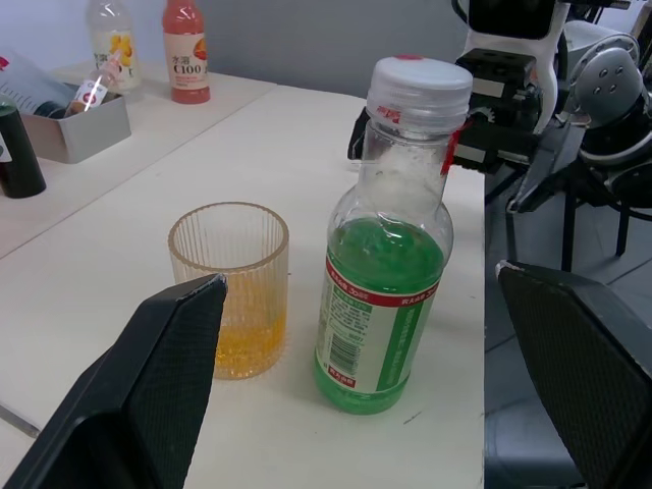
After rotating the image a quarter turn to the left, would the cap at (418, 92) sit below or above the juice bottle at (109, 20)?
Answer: above
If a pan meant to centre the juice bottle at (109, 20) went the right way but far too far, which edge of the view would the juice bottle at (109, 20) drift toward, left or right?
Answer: right
